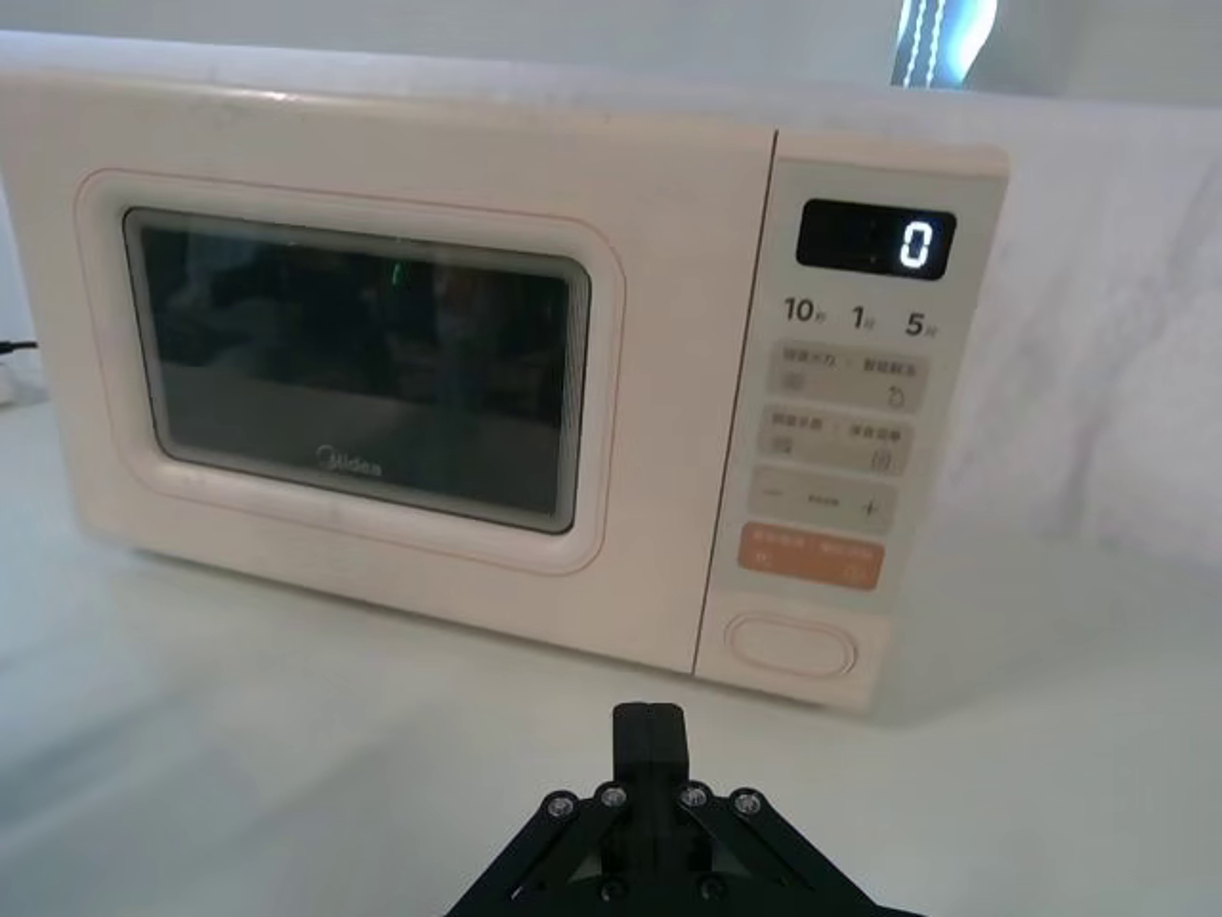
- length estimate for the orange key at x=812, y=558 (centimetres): 5.7
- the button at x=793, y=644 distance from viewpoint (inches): 13.0
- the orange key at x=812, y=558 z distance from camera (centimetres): 31.4
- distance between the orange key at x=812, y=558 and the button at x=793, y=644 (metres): 0.043
